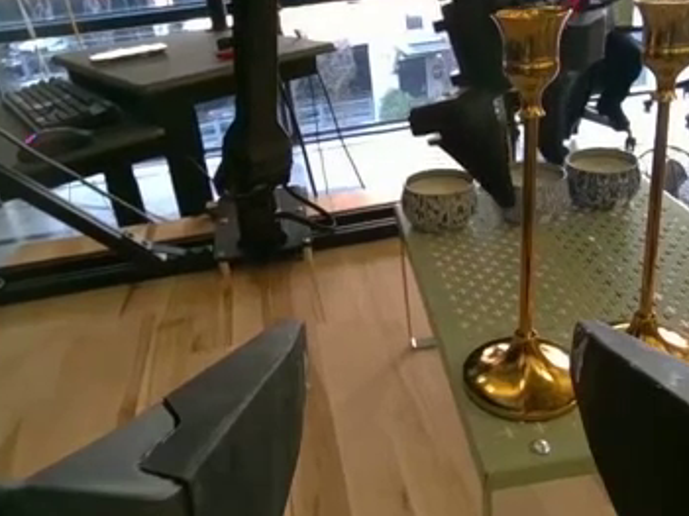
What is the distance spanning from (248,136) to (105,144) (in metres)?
0.547

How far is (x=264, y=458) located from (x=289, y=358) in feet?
0.048

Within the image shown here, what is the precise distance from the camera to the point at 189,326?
72.6 cm

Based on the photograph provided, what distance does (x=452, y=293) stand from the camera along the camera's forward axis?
0.433 metres

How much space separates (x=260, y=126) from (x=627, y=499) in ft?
2.310

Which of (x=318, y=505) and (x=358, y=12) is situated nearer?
(x=318, y=505)

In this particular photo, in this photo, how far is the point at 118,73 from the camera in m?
1.337

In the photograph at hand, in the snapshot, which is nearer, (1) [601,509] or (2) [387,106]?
(1) [601,509]

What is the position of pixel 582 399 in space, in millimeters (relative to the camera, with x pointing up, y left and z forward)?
(-23, -38, 100)

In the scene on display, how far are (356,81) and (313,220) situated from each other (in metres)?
2.974

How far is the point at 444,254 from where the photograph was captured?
481mm

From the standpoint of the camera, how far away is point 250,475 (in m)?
0.077

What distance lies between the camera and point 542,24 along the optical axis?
0.252 meters

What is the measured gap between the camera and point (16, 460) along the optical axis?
570mm

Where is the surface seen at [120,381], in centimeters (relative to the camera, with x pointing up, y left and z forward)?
(-12.2, 22.0, 65.0)

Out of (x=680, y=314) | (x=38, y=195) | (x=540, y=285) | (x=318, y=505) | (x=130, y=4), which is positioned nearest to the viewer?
(x=680, y=314)

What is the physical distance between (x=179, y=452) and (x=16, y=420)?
2.097ft

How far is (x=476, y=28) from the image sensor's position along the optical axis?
1.446 ft

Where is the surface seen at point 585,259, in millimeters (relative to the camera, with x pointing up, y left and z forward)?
(-1, -174, 445)

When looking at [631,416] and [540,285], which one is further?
[540,285]

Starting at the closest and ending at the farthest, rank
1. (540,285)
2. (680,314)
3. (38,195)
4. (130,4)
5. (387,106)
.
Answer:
(680,314) < (540,285) < (38,195) < (130,4) < (387,106)

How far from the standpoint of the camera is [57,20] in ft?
11.414

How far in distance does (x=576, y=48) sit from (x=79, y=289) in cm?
66.8
